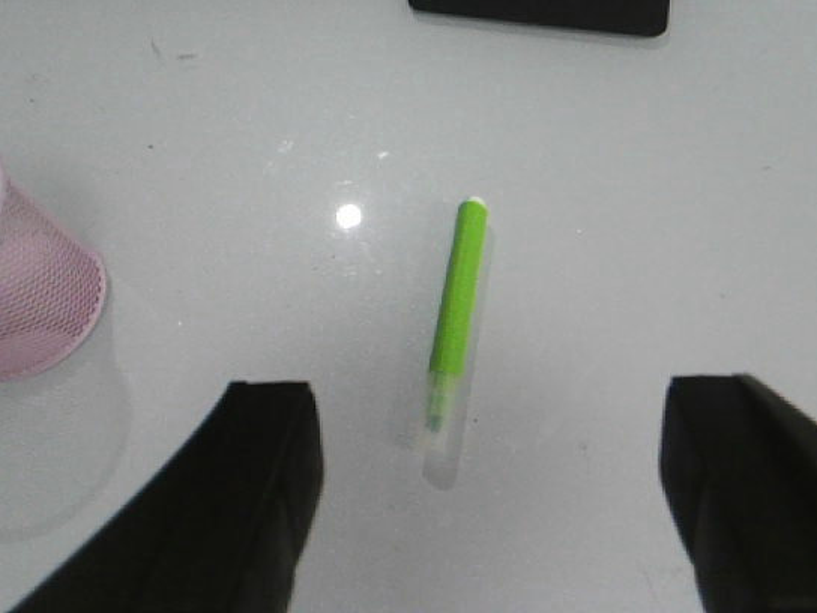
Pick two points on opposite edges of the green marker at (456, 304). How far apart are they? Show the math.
Physical size ≈ 12.0 cm
Endpoints: (437, 430), (473, 197)
Size in pixels = √((473 − 437)² + (430 − 197)²) = 236 px
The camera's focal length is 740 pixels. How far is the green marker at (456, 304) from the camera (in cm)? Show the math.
Depth = focal length × physical size ÷ size in pixels = 740 × 12.0 ÷ 236 = 37.6 cm
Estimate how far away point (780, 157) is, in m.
0.415
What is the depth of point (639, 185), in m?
0.409
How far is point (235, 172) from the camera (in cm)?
42.3
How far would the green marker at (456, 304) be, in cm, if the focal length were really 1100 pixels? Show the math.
Depth = focal length × physical size ÷ size in pixels = 1100 × 12.0 ÷ 236 = 55.9 cm
